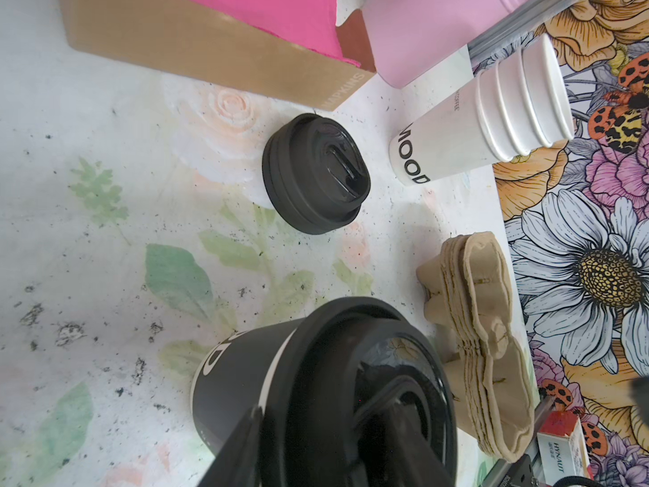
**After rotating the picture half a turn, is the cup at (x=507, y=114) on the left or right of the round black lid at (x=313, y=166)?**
Left

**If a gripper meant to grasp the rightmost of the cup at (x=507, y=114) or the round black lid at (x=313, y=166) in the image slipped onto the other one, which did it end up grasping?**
The round black lid

